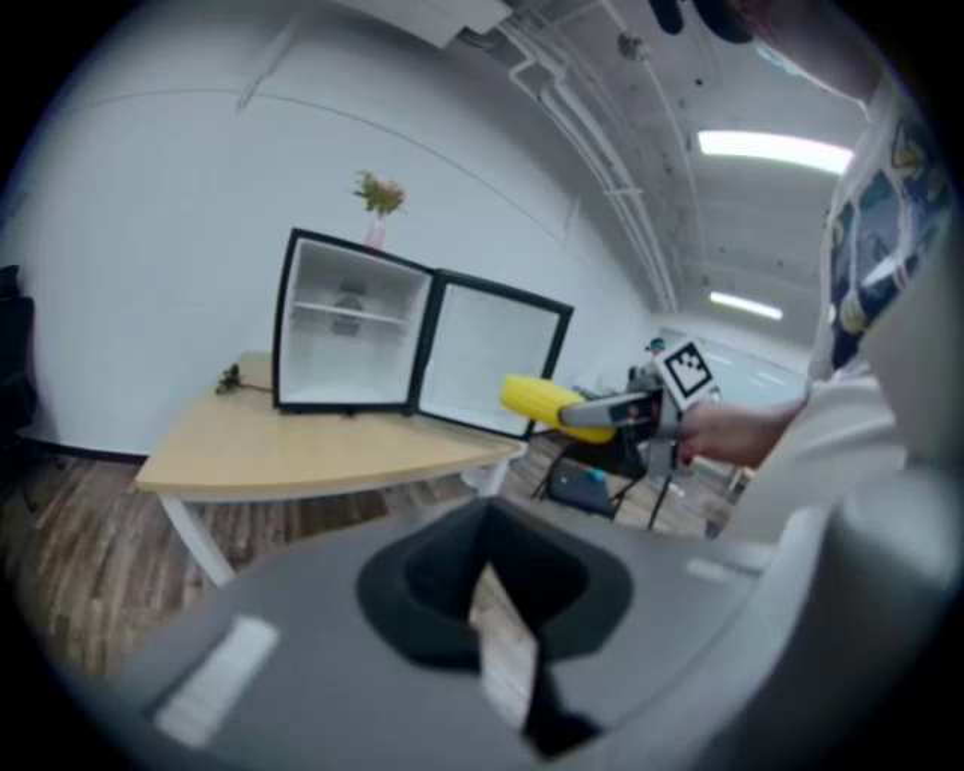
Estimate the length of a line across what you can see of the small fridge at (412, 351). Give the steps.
Physical size: about 46.7 cm
Edges: (399, 412), (432, 269)
Size in the image = sqrt((432 - 399)^2 + (412 - 269)^2) = 147 px
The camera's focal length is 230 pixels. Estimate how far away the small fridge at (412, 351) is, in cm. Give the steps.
Distance from the camera = focal length * physical size / size in the image = 230 * 46.7 / 147 = 73.1 cm
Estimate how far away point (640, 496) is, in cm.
196.6
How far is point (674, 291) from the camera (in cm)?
367.2
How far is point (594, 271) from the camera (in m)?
2.503
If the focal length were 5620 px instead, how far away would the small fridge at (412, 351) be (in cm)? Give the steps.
Distance from the camera = focal length * physical size / size in the image = 5620 * 46.7 / 147 = 1785.4 cm
